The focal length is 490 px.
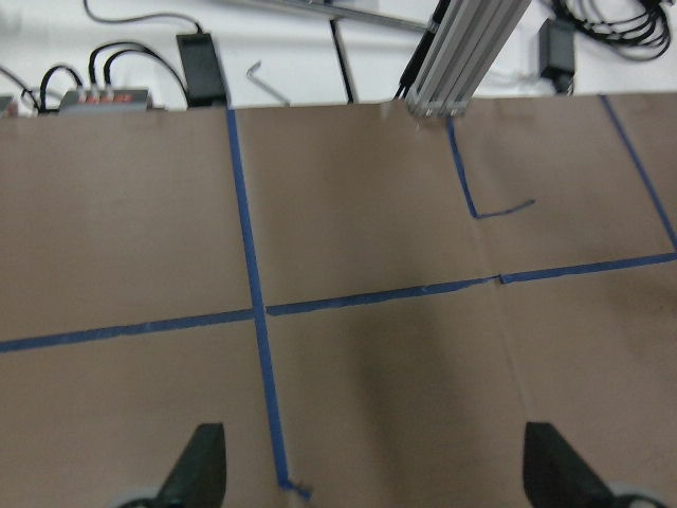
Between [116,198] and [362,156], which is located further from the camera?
[362,156]

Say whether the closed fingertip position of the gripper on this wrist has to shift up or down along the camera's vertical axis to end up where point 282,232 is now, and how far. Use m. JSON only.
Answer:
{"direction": "up", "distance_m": 0.081}

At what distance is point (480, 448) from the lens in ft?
1.471

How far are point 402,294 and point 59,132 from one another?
1.237 ft

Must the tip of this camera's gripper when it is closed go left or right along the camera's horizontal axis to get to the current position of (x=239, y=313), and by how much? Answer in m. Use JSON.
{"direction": "left", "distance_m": 0.106}

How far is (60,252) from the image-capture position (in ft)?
1.461

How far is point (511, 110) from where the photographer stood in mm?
603

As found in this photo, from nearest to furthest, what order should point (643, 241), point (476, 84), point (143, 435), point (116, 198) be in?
1. point (143, 435)
2. point (116, 198)
3. point (476, 84)
4. point (643, 241)

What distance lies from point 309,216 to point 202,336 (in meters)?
0.158

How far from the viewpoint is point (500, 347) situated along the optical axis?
487 mm

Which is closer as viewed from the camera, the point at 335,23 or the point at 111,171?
the point at 111,171

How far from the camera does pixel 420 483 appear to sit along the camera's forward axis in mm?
429

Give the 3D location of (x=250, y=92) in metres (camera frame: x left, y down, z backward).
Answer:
(0.117, -0.209, -0.629)

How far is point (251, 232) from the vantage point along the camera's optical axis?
0.485 m

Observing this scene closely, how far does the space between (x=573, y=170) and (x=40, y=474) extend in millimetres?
616

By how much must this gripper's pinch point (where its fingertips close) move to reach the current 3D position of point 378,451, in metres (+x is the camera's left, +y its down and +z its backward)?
(-0.020, 0.115, -0.272)

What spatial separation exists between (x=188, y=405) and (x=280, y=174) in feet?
0.798

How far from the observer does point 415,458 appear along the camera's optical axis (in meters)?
0.435

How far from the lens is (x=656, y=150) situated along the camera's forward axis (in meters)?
0.623

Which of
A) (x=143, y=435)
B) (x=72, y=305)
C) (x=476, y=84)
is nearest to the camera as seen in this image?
(x=143, y=435)

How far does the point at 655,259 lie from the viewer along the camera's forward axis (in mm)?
561

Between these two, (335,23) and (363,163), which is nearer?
(363,163)

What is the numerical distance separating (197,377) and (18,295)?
0.171 m

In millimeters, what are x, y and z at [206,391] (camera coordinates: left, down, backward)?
(116, 117, -425)

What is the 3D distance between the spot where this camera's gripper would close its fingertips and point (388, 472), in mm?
299

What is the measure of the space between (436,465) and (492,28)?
0.402 metres

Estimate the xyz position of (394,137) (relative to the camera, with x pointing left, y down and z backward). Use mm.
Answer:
(-60, -135, -556)
